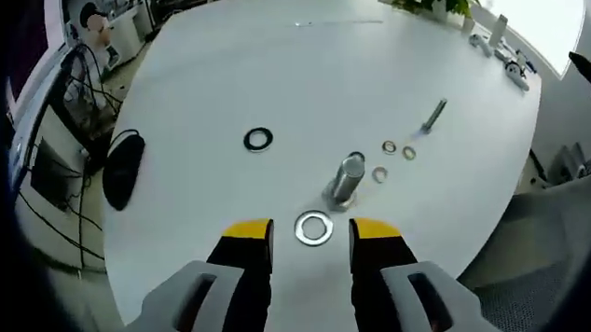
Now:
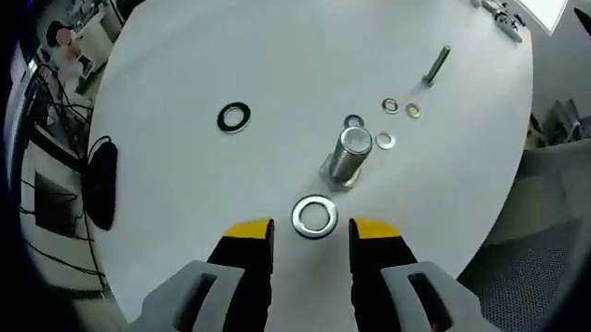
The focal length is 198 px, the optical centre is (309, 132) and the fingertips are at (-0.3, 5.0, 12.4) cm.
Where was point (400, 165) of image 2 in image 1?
[392, 198]
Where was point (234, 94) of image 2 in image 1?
[257, 119]
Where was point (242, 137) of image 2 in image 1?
[263, 157]
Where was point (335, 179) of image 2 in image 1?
[335, 200]
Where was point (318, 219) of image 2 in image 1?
[316, 231]
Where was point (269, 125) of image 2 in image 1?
[287, 150]
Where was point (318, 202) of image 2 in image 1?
[318, 217]
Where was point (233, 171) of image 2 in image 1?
[251, 183]
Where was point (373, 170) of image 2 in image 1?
[368, 197]
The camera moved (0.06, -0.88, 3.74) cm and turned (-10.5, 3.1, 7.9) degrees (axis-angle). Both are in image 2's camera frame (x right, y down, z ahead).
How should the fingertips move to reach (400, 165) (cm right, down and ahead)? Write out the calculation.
Same point in image 1: (392, 198)
Lens distortion: too large to triangulate
Depth: about 16.4 cm
Right of the camera: about 8.3 cm
Down from the camera: about 3.0 cm
From the fingertips = (right, down, depth) - fingertips = (8.3, 3.0, 16.4) - (-0.3, 5.0, 12.4) = (8.6, -2.0, 4.0) cm
Would closing now pinch that exact spot? no
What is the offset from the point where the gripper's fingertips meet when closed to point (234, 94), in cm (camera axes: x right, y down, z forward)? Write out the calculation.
Same point in image 1: (257, 119)
Lens distortion: small
Without the rotation = (257, 119) rotated by (10.5, -3.1, -7.9) degrees = (240, 90)
Disparity in x = 240 - 234 = 6 px, too small to triangulate
Depth: about 20.2 cm
Right of the camera: about -8.2 cm
Down from the camera: about -4.1 cm
From the fingertips = (right, down, depth) - fingertips = (-8.2, -4.1, 20.2) - (-0.3, 5.0, 12.4) = (-7.9, -9.1, 7.8) cm
Would closing now pinch that exact spot? no
